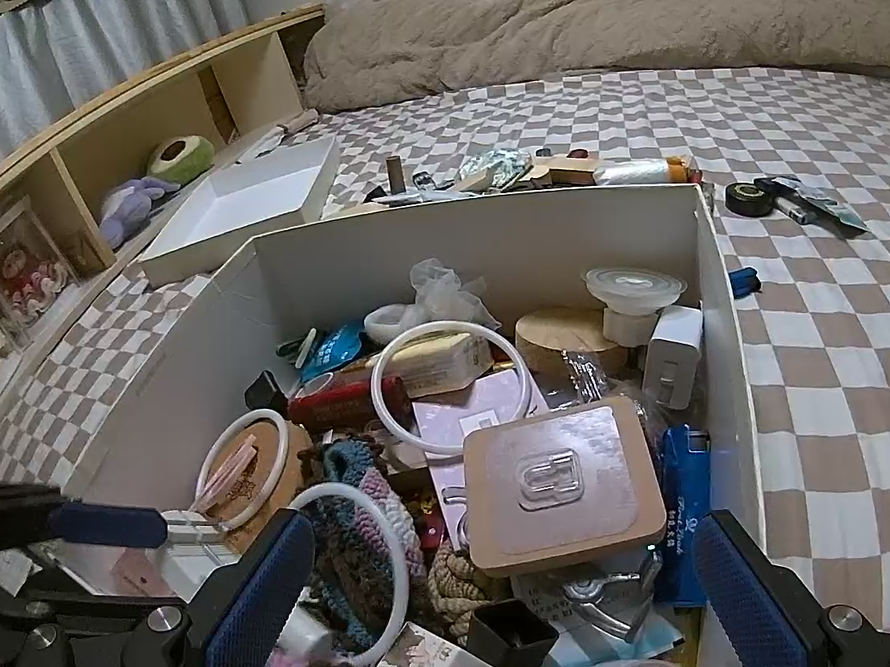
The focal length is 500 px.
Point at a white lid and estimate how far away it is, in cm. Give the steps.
Location: (632, 292)
Edges: (589, 291), (683, 291)
Apparent size = 683 − 589 = 94 px
Physical size ≈ 5.0 cm
Distance from the camera = focal length × physical size / apparent size = 500 × 5.0 / 94 = 26.6 cm
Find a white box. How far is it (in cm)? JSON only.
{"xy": [276, 190], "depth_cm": 74.4}
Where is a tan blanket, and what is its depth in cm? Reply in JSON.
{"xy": [422, 38], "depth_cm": 94.6}
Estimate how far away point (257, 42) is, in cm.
93.9
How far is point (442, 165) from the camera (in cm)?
67.3
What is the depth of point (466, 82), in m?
0.971
